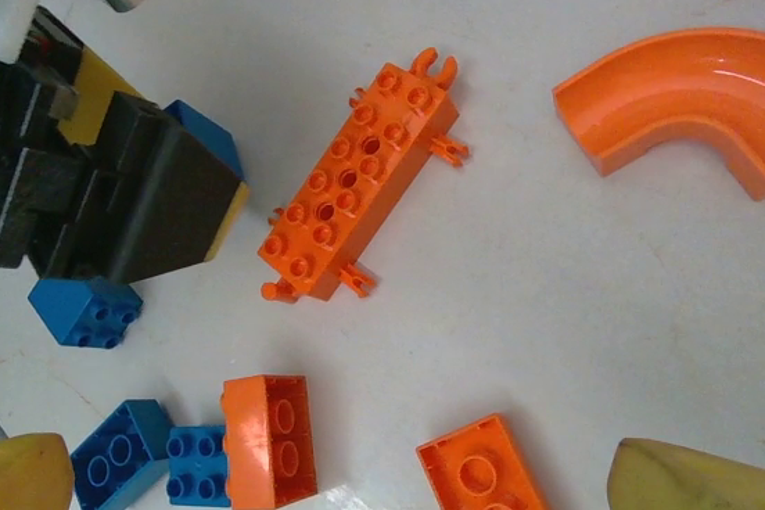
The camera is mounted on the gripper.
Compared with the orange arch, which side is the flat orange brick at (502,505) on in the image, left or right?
Left.

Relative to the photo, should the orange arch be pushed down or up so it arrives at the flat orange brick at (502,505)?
Down.

